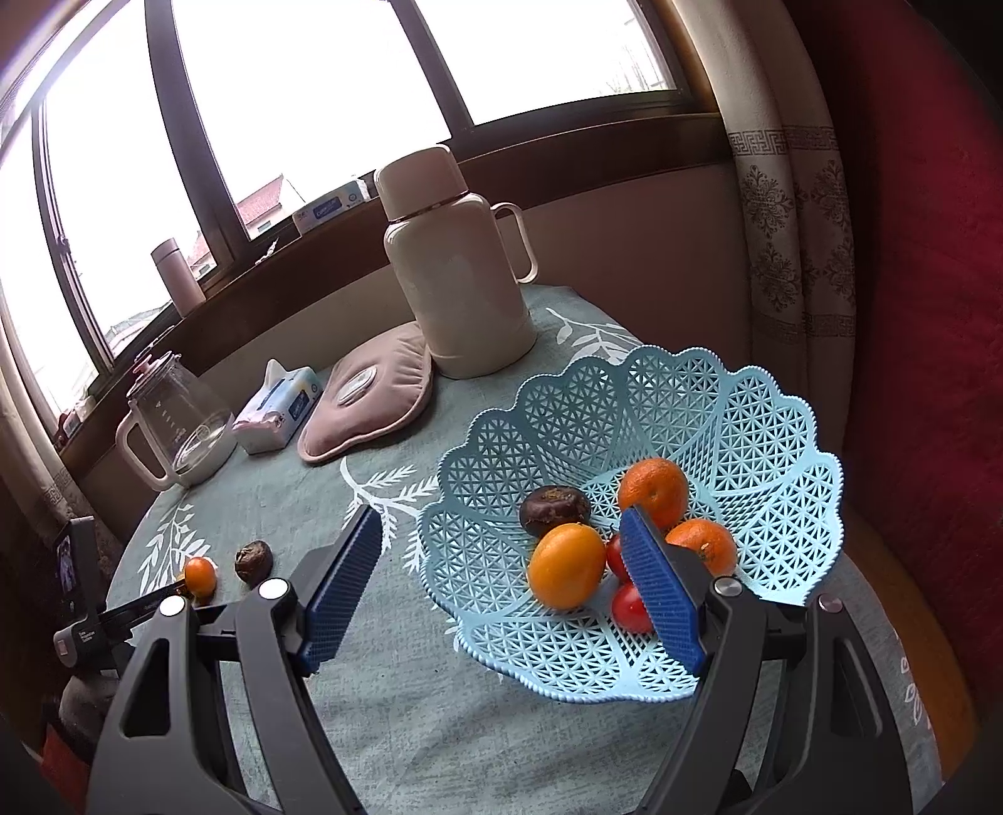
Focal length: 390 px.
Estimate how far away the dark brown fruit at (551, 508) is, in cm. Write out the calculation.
Real span ≈ 3.9 cm
Edge pixels: (519, 518), (587, 498)
Span in pixels = sqrt((587 - 519)^2 + (518 - 498)^2) = 71 px
Distance from the camera = focal length * real span / span in pixels = 390 * 3.9 / 71 = 21.4 cm
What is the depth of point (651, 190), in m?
0.589
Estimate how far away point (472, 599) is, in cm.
16.7
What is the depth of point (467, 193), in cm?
34.4
